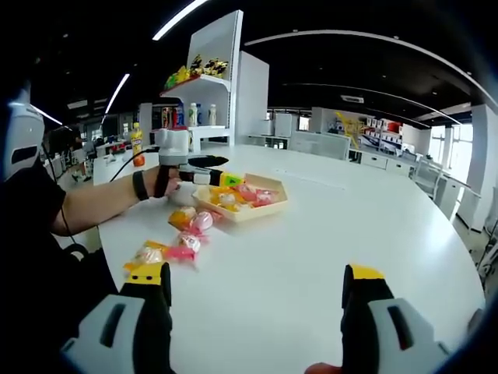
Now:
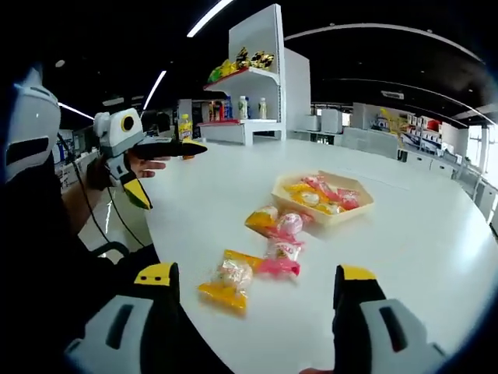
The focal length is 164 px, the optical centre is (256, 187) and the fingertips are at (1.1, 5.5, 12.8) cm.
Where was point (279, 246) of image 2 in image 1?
[182, 237]
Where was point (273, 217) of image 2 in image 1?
[188, 215]
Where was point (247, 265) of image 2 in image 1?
[158, 251]
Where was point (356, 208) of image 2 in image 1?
[265, 205]
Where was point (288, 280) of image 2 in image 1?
[189, 264]
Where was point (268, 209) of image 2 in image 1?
[186, 209]
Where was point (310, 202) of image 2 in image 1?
[224, 202]
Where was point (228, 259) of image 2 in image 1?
[146, 246]
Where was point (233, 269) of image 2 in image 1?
[145, 252]
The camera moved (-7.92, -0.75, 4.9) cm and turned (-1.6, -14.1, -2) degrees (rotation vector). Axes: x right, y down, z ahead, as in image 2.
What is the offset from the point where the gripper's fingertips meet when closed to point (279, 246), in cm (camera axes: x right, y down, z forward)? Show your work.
In image 1: (182, 237)
Lens distortion: too large to triangulate
Estimated depth ~ 18.3 cm
Right of the camera ~ 2.8 cm
Down from the camera ~ 6.9 cm
From the fingertips = (right, down, depth) - fingertips = (2.8, 6.9, 18.3) - (1.1, 5.5, 12.8) = (1.7, 1.4, 5.5) cm
Would closing now pinch that exact spot? no
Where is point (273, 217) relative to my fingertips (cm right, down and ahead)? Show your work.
In image 1: (188, 215)
Lens distortion: too large to triangulate
Estimated depth ~ 24.4 cm
Right of the camera = (x - centre x) * depth / focal length = (273 - 256) * 24.4 / 164 = 2.5 cm
Down from the camera = (y - centre y) * depth / focal length = (217 - 187) * 24.4 / 164 = 4.5 cm
From the fingertips = (right, down, depth) - fingertips = (2.5, 4.5, 24.4) - (1.1, 5.5, 12.8) = (1.4, -1.0, 11.6) cm
Would closing now pinch that exact spot? no
